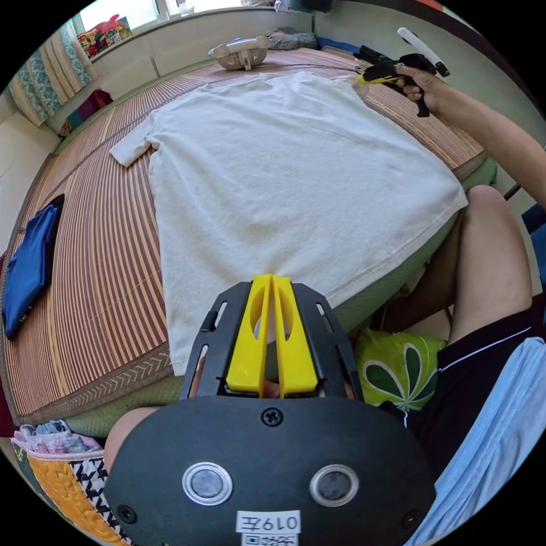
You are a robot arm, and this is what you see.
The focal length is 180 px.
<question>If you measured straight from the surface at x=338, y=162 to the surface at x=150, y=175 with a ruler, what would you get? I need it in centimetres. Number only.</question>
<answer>34.0</answer>
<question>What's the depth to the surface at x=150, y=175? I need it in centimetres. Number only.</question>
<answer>25.3</answer>
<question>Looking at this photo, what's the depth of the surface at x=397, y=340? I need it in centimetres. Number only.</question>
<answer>33.3</answer>
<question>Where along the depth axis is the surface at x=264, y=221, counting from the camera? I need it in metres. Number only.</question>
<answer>0.236</answer>
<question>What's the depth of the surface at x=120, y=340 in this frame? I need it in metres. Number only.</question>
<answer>0.194</answer>
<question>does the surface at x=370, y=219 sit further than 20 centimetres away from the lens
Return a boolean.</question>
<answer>True</answer>
